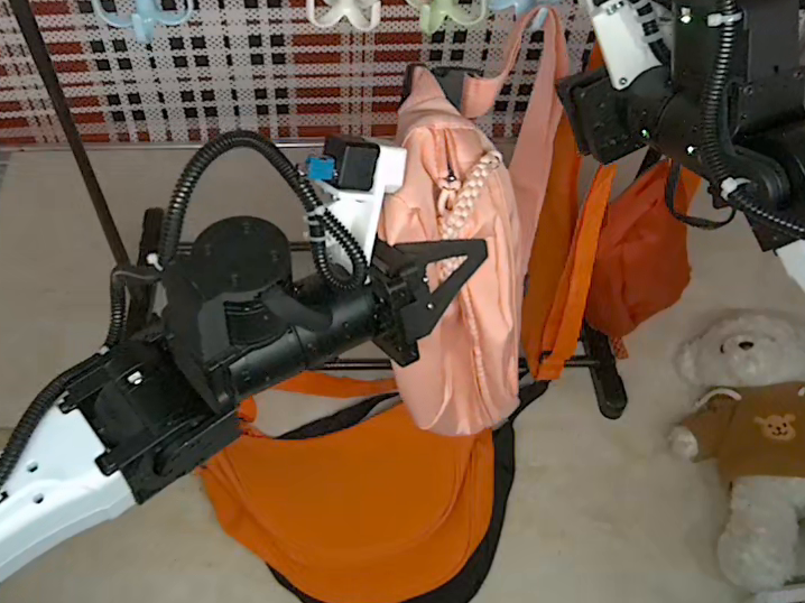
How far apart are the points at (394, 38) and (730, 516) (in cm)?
72.0
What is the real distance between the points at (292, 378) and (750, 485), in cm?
58.2
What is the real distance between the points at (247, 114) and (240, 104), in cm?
2.3
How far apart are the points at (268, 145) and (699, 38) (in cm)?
26.5
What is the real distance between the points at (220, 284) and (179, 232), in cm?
3.8
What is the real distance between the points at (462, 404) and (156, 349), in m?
0.281
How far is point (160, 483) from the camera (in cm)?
48.5
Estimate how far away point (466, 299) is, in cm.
59.5
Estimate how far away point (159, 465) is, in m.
0.473
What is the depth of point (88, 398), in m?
0.479
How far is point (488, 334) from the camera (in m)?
0.599
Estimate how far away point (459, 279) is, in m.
0.576
